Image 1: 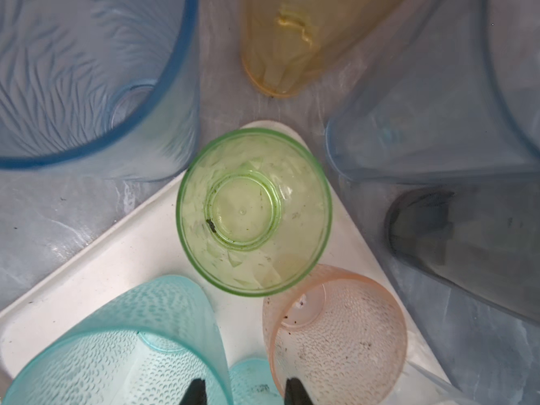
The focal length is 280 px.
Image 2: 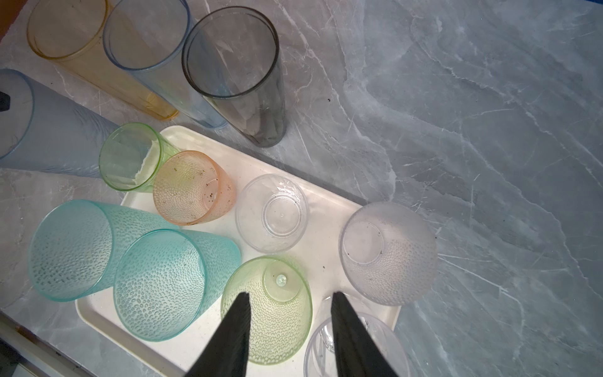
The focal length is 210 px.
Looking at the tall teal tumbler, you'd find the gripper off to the right in this shot.
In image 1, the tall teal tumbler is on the left.
